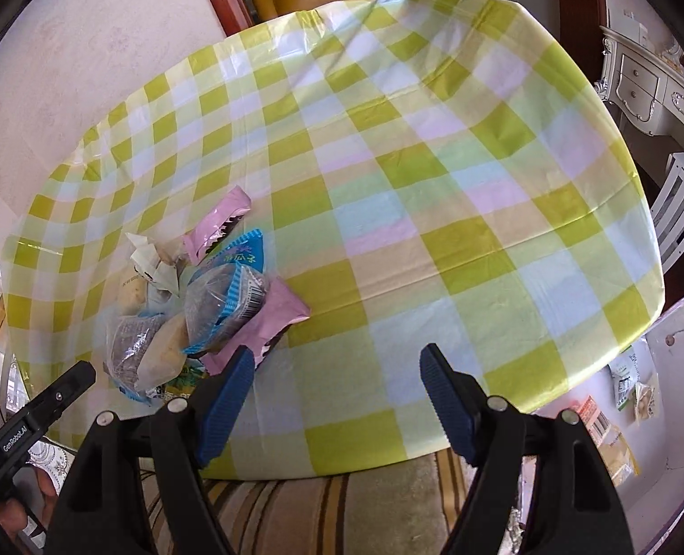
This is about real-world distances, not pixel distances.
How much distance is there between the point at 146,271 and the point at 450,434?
0.246 metres

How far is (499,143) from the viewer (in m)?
0.227

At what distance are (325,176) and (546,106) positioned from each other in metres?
0.245

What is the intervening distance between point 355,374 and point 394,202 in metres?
0.144

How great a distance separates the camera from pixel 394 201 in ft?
0.740

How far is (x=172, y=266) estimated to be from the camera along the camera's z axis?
0.756ft

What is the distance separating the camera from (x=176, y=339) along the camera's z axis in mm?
169

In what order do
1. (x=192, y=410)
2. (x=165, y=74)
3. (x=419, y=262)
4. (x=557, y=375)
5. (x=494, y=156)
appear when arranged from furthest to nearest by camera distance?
(x=165, y=74), (x=494, y=156), (x=419, y=262), (x=557, y=375), (x=192, y=410)

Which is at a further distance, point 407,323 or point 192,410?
point 407,323

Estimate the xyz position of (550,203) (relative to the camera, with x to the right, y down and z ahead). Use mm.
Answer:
(183, -65, 186)

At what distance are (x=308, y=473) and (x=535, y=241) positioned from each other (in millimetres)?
228

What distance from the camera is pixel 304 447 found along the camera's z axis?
5.70 inches

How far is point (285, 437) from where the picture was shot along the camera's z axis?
150 millimetres

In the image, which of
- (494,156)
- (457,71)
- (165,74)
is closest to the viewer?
(494,156)

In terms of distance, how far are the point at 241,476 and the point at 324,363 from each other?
10.1 centimetres

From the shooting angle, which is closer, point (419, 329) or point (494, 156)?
point (419, 329)

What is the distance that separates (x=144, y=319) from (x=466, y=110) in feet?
1.282

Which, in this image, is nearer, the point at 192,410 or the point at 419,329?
the point at 192,410

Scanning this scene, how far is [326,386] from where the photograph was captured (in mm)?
162

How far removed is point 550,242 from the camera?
0.171 meters

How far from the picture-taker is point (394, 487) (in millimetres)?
118

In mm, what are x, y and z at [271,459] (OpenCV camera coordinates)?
(-44, 116, 144)

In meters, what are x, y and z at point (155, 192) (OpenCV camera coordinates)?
(-0.304, -0.140, 0.363)
